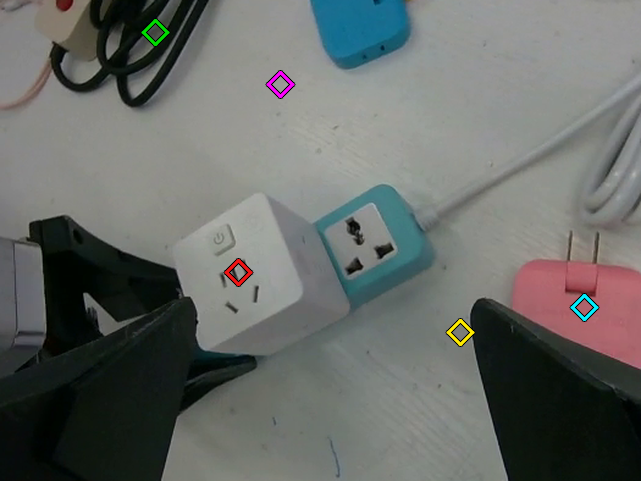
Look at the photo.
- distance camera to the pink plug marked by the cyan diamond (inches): 9
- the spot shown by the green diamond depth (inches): 15
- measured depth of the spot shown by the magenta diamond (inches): 13
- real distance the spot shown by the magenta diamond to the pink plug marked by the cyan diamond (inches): 9
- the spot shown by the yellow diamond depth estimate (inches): 11
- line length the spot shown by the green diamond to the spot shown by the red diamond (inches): 10
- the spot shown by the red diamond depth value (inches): 9
